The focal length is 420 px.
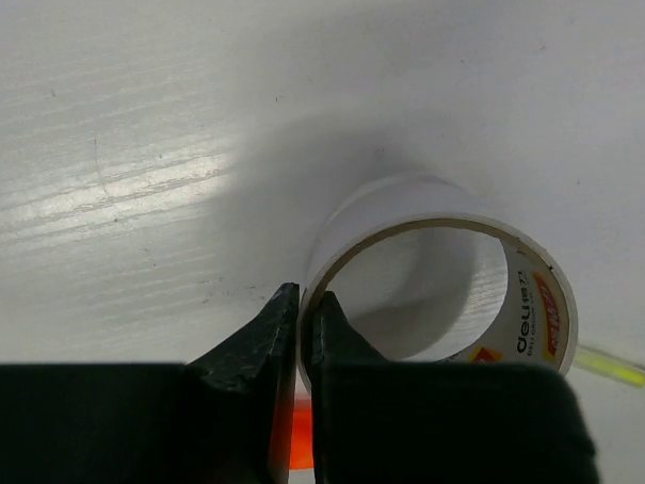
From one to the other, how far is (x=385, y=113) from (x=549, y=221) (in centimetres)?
8.6

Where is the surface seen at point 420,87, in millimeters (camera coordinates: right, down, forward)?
(37, -59, 160)

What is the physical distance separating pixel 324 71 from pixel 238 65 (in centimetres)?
3.1

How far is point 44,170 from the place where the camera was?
0.496 ft

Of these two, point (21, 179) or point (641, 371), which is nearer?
point (21, 179)

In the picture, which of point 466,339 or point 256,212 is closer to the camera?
point 256,212

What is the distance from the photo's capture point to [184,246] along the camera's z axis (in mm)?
164

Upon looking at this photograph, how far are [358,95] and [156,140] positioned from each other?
77mm

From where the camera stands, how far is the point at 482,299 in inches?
7.23

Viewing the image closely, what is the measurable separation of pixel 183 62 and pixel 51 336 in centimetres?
11.9

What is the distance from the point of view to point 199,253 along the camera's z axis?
16.5 centimetres

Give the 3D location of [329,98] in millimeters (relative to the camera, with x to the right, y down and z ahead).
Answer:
(3, -53, 157)

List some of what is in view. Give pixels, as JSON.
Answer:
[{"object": "white tape roll", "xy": [409, 204]}]

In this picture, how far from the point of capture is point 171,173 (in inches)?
6.17

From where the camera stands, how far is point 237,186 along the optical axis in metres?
0.160

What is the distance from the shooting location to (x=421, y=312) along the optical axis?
0.182 metres

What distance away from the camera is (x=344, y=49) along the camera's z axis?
0.154 metres
